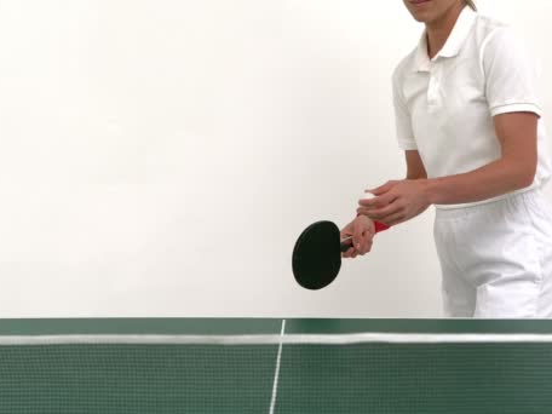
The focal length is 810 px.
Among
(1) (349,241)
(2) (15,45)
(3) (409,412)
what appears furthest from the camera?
(2) (15,45)

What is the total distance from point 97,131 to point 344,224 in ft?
3.24

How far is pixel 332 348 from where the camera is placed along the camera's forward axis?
1.56 metres

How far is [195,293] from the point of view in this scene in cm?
317

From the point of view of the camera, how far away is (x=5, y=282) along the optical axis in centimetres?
309

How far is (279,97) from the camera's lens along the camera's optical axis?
121 inches

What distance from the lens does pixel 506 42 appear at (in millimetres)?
1883

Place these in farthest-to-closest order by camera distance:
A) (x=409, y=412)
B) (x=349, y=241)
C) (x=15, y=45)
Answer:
(x=15, y=45), (x=349, y=241), (x=409, y=412)

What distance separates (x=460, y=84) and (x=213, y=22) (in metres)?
1.31

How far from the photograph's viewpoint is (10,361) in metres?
1.55

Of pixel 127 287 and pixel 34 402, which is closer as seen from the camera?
pixel 34 402

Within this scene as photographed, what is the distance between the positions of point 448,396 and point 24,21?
223 centimetres

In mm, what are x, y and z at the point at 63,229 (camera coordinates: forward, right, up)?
(3069, -801, -84)

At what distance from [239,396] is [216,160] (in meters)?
1.77

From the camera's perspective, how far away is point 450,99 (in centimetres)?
199

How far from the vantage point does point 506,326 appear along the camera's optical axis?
1.70 meters

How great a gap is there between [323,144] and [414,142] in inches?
32.1

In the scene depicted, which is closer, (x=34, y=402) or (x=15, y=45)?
(x=34, y=402)

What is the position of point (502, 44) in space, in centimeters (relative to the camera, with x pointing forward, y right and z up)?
(188, 53, 38)

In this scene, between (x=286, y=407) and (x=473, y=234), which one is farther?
(x=473, y=234)

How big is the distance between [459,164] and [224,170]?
1.24 metres

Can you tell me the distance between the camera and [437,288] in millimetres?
3204

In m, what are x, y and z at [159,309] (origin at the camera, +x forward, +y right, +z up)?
(3.16, -0.45, -0.40)
